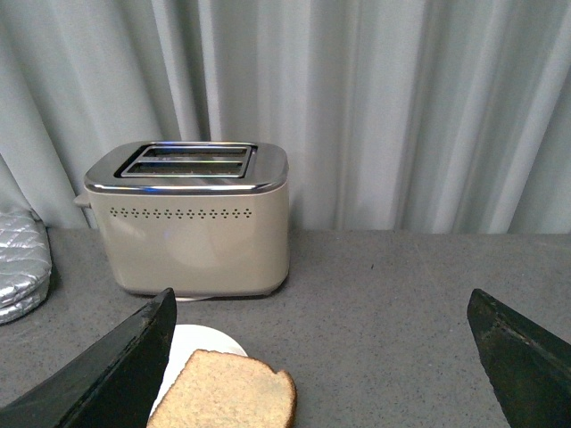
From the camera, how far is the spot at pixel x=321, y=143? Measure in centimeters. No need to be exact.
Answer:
61 cm
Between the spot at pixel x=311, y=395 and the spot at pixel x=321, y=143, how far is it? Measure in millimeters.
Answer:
392 mm
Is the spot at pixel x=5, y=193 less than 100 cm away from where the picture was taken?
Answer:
yes
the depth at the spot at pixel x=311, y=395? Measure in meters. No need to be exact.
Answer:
0.38 m
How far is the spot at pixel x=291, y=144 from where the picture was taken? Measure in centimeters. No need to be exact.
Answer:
61 cm
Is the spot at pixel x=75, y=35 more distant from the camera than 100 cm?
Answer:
no
